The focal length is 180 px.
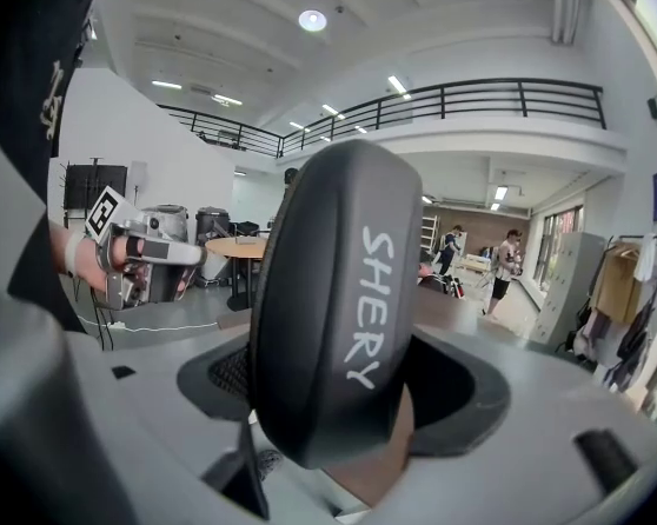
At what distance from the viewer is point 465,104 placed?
1.652 metres

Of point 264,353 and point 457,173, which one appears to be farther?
point 457,173

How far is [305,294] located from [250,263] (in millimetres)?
1979

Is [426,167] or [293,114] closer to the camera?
[426,167]

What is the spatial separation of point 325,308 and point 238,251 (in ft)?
5.911

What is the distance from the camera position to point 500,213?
465.0cm

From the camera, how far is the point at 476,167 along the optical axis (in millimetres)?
2567

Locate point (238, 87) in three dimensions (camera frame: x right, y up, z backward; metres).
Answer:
(-3.454, 6.336, -4.410)

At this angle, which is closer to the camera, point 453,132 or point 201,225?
point 453,132

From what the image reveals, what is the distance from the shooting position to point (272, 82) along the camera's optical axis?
163.97 inches

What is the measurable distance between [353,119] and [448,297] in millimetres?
4384

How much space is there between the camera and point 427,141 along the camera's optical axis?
6.790 ft

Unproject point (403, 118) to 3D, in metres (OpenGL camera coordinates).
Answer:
(1.322, 2.538, -2.419)

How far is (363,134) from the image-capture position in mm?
2780

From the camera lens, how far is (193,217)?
2962 mm

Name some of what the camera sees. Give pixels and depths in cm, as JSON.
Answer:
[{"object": "dark oblong case", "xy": [333, 300], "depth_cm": 9.1}]

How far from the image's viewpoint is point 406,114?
2433 millimetres

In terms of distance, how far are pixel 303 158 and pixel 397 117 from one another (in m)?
2.613
